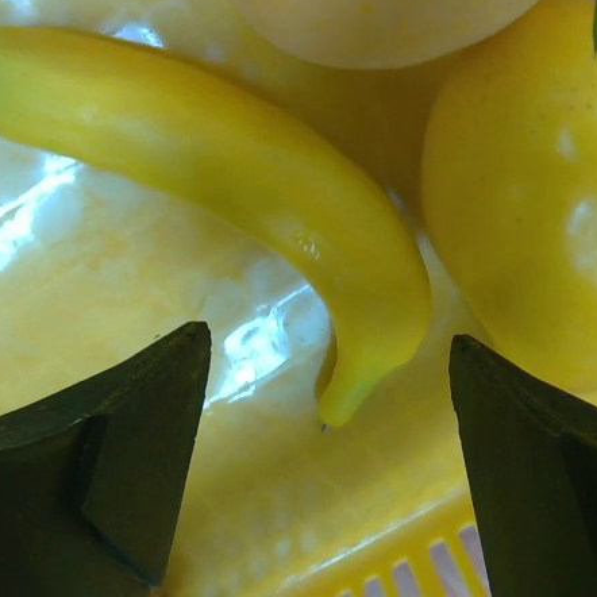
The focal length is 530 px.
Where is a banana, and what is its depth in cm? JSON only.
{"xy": [115, 104], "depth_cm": 11.9}
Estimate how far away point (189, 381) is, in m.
0.131
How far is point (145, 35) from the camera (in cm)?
14.3
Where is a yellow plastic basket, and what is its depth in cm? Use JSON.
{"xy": [38, 266], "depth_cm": 16.4}
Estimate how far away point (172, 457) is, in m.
0.118
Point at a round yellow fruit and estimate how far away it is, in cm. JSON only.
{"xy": [559, 205], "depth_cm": 11.6}
